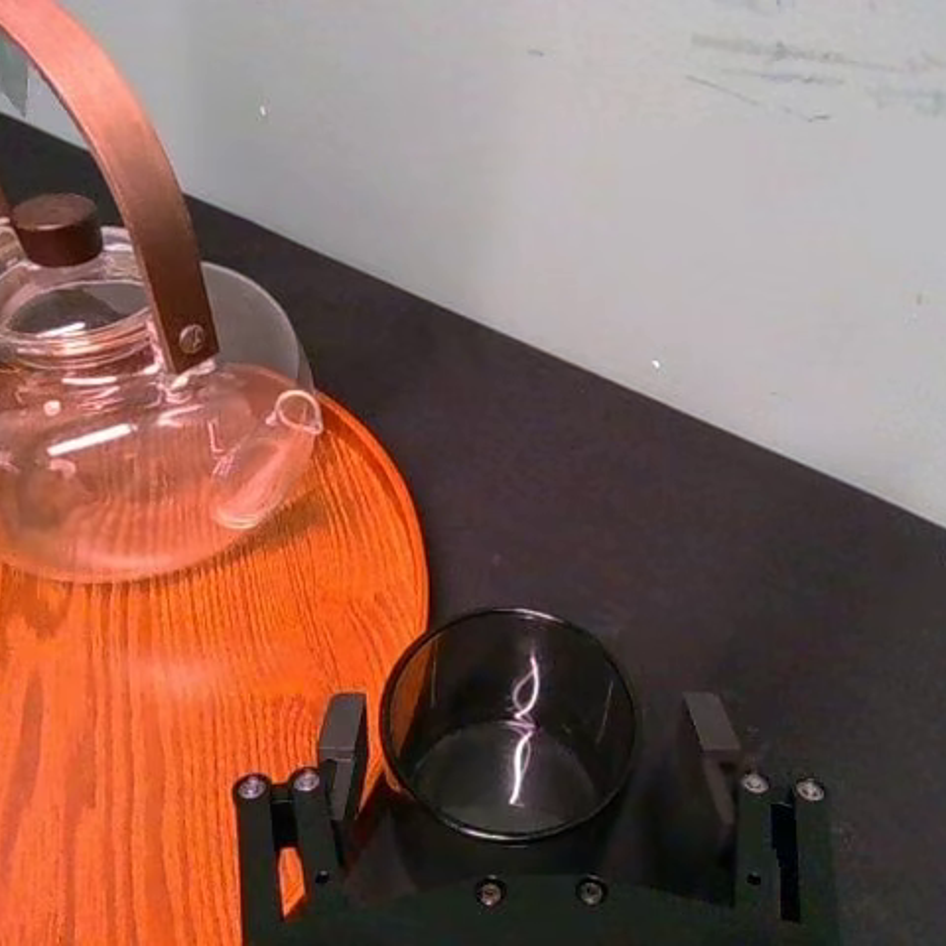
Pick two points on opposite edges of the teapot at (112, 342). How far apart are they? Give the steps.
Physical size ≈ 16.7 cm
Edges: (101, 50), (121, 580)
Apparent size = √((121 - 101)² + (580 - 50)²) = 530 px
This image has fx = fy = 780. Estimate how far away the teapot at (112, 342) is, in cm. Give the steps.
Depth = focal length × physical size / apparent size = 780 × 16.7 / 530 = 24.6 cm
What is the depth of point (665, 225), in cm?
35.0
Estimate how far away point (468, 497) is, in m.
0.337
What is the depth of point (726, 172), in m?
0.321
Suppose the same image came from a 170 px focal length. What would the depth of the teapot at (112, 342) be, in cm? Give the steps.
Depth = focal length × physical size / apparent size = 170 × 16.7 / 530 = 5.4 cm
